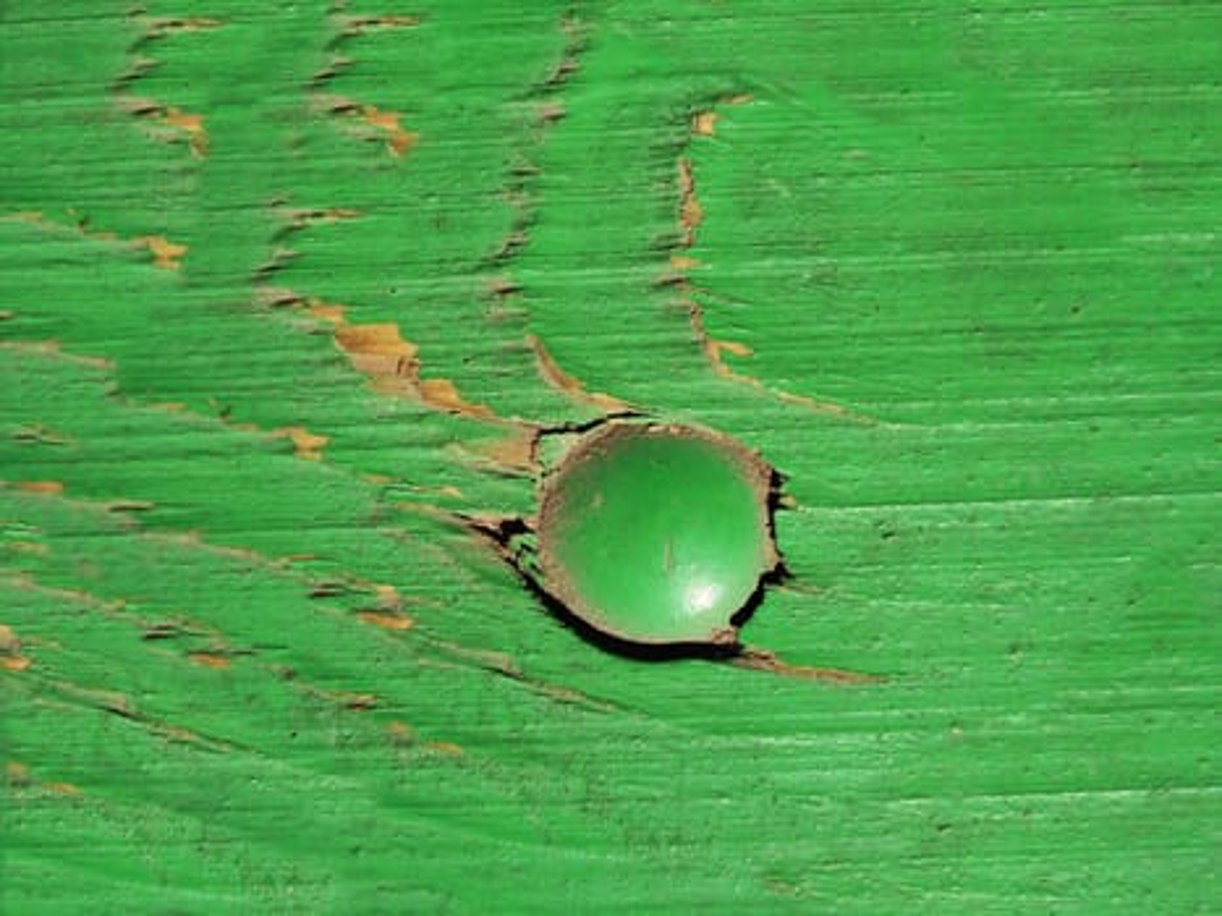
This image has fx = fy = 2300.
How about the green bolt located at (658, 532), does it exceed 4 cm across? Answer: No
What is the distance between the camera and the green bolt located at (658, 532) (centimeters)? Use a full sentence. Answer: The distance between the lens and the green bolt located at (658, 532) is 19.3 cm.
